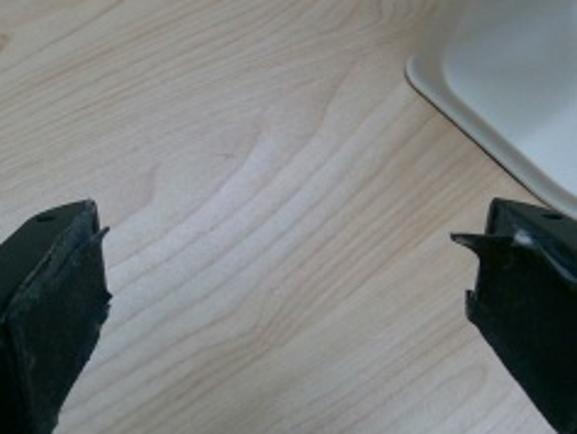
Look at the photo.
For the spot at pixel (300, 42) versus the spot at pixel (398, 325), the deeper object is the spot at pixel (300, 42).
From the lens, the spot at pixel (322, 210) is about 21 centimetres away.
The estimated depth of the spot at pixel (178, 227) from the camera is 19 centimetres.
